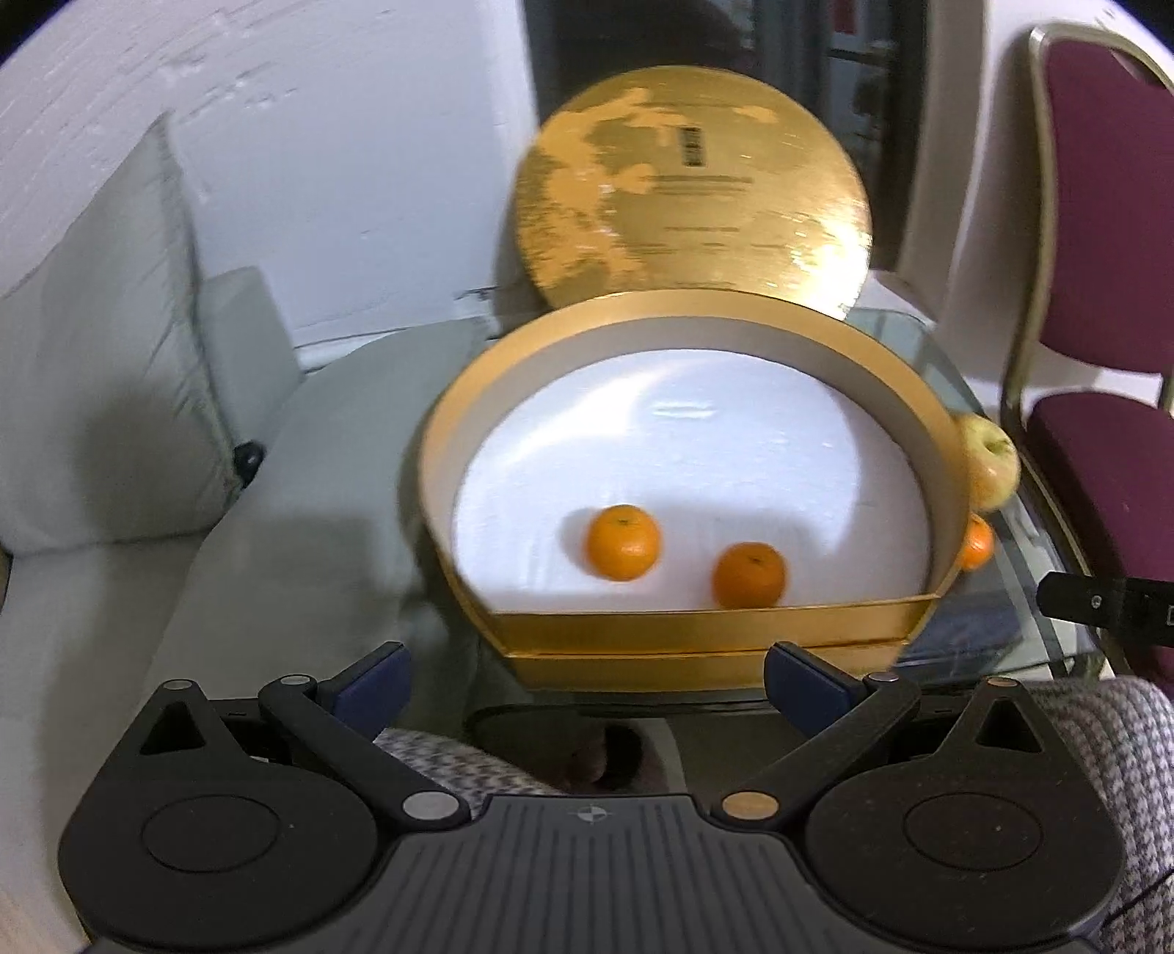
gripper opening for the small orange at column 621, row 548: 0.04 meters.
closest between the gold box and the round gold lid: The gold box.
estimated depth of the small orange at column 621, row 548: 0.32 meters.
